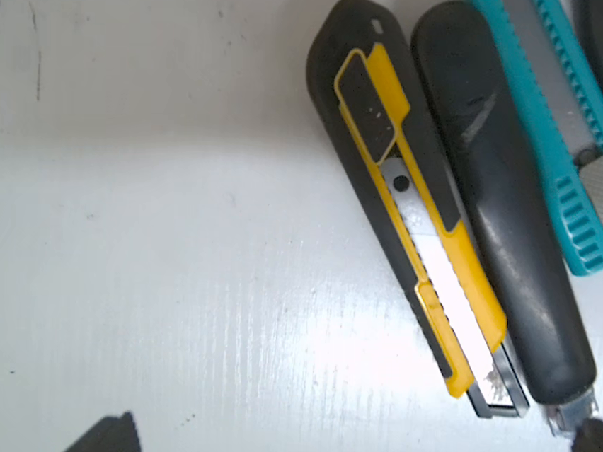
the yellow-and-black cutter at (366, 95) measured length (m): 0.15
breadth of the yellow-and-black cutter at (366, 95) (m): 0.03
the yellow-and-black cutter at (366, 95) camera distance (m): 0.15
